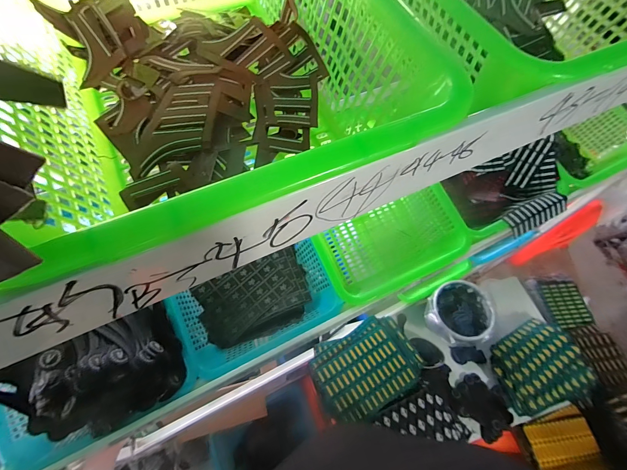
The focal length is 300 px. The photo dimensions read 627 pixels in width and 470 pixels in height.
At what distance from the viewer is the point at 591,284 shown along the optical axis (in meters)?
1.51

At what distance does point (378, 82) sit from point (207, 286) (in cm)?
48.9

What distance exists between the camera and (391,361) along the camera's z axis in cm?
67.7

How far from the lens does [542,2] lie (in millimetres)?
382

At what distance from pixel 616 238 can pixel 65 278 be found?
2.27 meters

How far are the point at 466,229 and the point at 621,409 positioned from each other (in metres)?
0.68

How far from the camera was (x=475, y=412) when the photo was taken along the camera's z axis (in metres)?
0.80

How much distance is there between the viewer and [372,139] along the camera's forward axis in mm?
158

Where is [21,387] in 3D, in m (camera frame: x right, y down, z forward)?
(-0.476, 0.249, 0.482)

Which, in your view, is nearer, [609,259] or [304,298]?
[304,298]

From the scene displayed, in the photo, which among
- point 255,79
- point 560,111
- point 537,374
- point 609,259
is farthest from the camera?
point 609,259

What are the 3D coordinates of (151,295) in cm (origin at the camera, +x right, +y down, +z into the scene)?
(-8.8, 3.3, 16.1)

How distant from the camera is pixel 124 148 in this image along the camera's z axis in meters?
0.27

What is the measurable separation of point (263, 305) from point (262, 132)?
1.255 ft

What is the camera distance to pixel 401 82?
0.22 metres

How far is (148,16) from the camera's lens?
0.35 m

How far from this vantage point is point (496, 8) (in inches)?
12.13

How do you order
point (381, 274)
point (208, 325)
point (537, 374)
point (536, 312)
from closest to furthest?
point (208, 325) → point (381, 274) → point (537, 374) → point (536, 312)

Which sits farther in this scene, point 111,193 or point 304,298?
point 304,298

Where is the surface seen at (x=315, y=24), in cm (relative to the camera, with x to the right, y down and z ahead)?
(0.2, -20.3, 28.5)

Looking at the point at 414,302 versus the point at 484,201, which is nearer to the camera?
the point at 484,201

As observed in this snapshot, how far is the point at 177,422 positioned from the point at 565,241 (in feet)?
6.14

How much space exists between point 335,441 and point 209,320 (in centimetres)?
35.5
